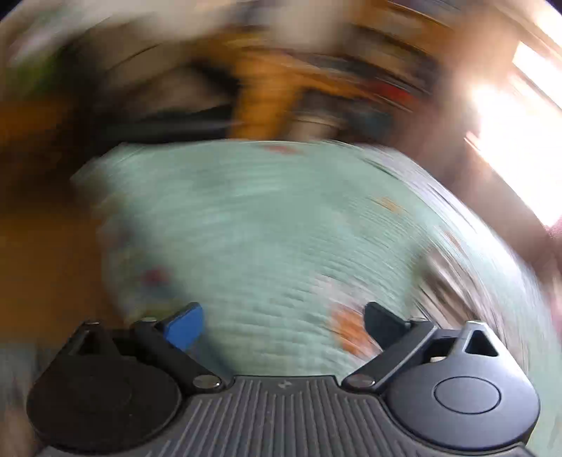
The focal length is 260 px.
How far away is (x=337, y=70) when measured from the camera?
1.83m

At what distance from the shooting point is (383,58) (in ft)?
5.82

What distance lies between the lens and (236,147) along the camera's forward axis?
21.63 inches

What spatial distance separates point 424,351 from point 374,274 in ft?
1.15

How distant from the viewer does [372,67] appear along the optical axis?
73.37 inches

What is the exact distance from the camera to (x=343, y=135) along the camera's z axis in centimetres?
216.3

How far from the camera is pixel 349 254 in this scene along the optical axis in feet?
1.39

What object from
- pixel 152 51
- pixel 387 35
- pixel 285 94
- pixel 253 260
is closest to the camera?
pixel 253 260

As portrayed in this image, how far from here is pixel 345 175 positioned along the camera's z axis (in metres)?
0.69

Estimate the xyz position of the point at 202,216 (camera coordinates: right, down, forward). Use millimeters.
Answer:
(-111, -36, 343)

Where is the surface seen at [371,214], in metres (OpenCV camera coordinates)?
(0.197, -0.063, 0.571)

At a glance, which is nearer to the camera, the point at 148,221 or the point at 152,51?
the point at 148,221

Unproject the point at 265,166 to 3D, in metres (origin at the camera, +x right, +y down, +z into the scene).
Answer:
(-0.040, -0.156, 0.526)

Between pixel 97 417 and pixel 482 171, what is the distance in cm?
266.6

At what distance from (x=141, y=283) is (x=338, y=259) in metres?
0.28

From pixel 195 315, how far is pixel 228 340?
128mm

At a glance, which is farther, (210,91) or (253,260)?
(210,91)

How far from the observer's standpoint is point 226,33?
1216 mm

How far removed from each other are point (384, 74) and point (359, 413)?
2491 millimetres

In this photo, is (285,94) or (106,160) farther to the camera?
(285,94)

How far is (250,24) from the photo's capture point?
125.7 cm

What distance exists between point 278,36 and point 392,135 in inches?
49.76

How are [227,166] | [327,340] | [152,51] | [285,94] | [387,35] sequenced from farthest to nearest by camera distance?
[387,35] → [285,94] → [152,51] → [227,166] → [327,340]
